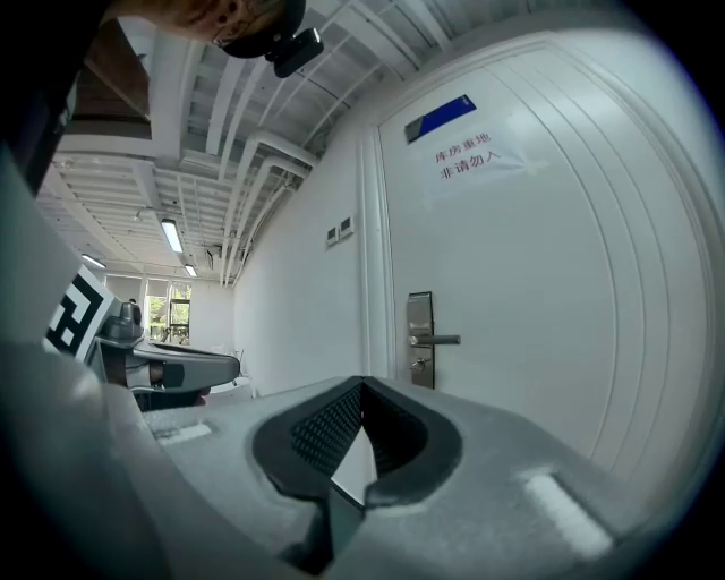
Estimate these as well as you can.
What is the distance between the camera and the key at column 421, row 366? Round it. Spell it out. seventeen inches
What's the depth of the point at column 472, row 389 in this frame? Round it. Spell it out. thirteen inches
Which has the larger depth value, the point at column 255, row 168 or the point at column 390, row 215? the point at column 255, row 168
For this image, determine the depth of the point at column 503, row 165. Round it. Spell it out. twelve inches
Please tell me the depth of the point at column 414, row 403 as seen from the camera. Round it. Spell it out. three inches
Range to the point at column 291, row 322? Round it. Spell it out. forty-three inches
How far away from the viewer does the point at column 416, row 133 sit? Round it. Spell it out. twenty inches
